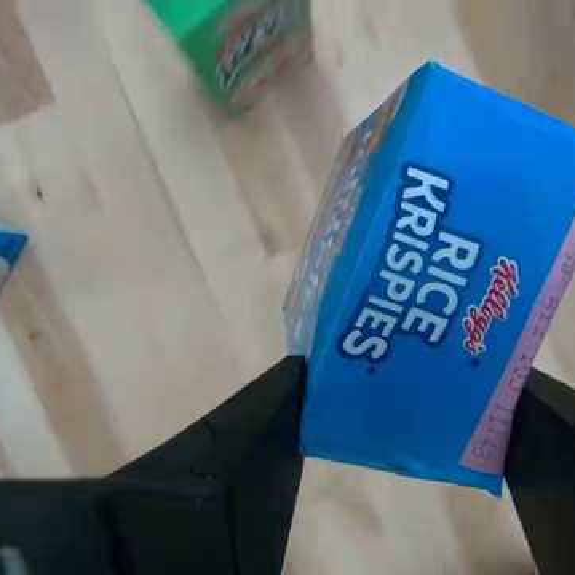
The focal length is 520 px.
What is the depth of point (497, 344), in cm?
9.2
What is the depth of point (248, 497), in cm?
6.6
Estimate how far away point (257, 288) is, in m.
0.346
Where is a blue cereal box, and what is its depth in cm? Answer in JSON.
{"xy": [448, 345], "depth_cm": 9.2}
